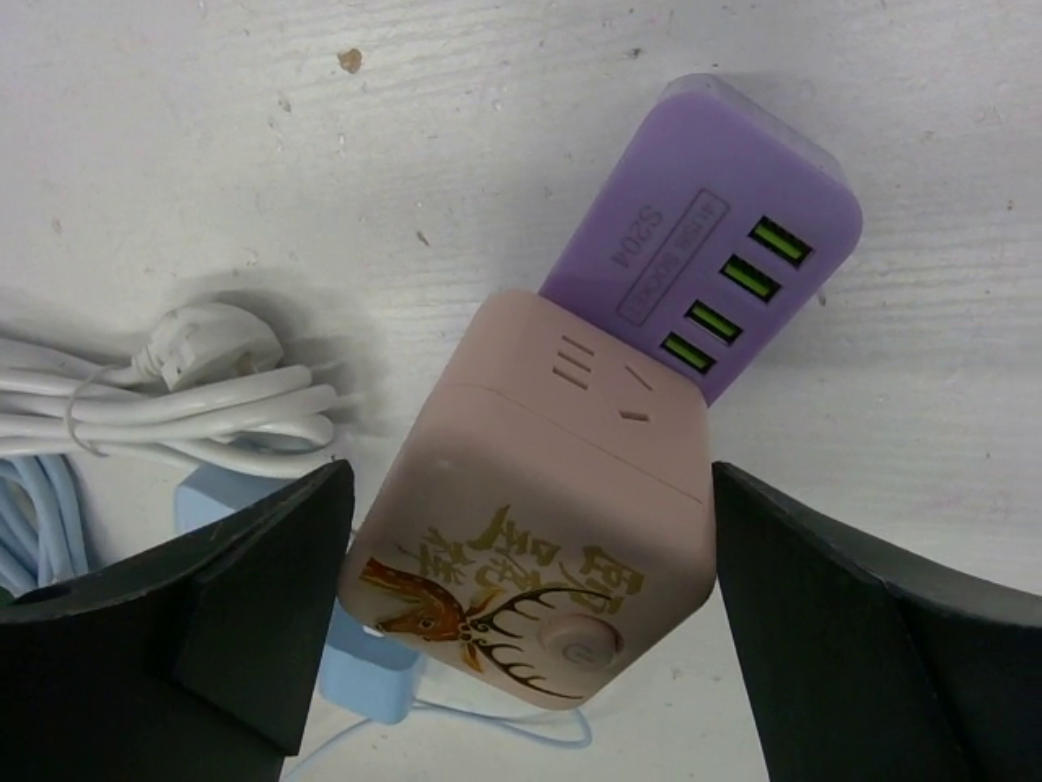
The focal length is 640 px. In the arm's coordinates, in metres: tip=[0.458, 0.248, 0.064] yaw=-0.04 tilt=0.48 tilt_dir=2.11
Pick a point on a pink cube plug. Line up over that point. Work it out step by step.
Pink cube plug: pixel (538, 540)
Spot straight below the gripper: (528, 478)
Offset right in the picture ~ 0.012 m
Offset up in the picture ~ 0.014 m (measured in the arm's xy plane; from this camera angle, the point appears below the landing spot)
Picture right, in the arm's axes = (cos(yaw), sin(yaw)) = (cos(-0.04), sin(-0.04)) = (0.999, -0.040)
Picture up, in the arm's axes = (-sin(yaw), cos(yaw)) = (0.040, 0.999)
Move = offset right * picture right + offset up * picture up = 0.012 * (0.999, -0.040) + 0.014 * (0.040, 0.999) = (0.013, 0.014) m
Target = tip + move = (0.458, 0.248) + (0.013, 0.014) = (0.471, 0.262) m
Distance to move = sqrt(0.013**2 + 0.014**2) = 0.019 m
Lined up to begin with (within 0.02 m)? 0.019 < 0.02, so yes
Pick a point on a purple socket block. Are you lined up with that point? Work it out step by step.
Purple socket block: pixel (717, 245)
Spot straight below the gripper: (528, 478)
Offset right in the picture ~ 0.035 m
Offset up in the picture ~ 0.052 m
Picture right, in the arm's axes = (cos(yaw), sin(yaw)) = (cos(-0.04), sin(-0.04)) = (0.999, -0.040)
Picture up, in the arm's axes = (-sin(yaw), cos(yaw)) = (0.040, 0.999)
Move = offset right * picture right + offset up * picture up = 0.035 * (0.999, -0.040) + 0.052 * (0.040, 0.999) = (0.037, 0.051) m
Target = tip + move = (0.458, 0.248) + (0.037, 0.051) = (0.495, 0.299) m
Distance to move = sqrt(0.037**2 + 0.051**2) = 0.063 m
Lined up (within 0.02 m)? 0.063 >= 0.02, so no
